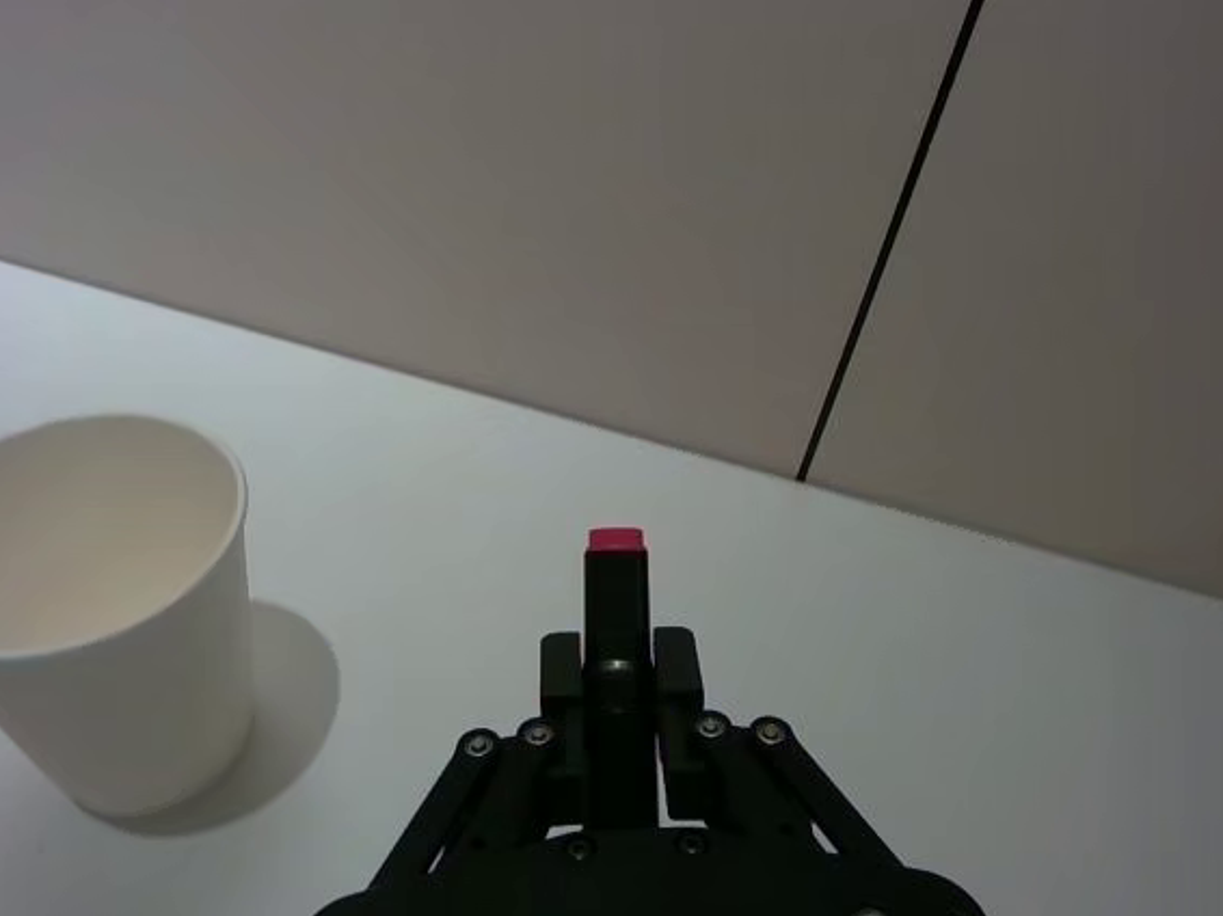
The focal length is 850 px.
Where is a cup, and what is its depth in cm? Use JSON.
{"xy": [78, 597], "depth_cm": 27.9}
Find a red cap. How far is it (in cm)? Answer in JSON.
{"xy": [608, 539], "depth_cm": 16.7}
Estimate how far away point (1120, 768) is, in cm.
33.0
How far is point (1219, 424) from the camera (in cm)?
34.4
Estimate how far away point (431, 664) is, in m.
0.332
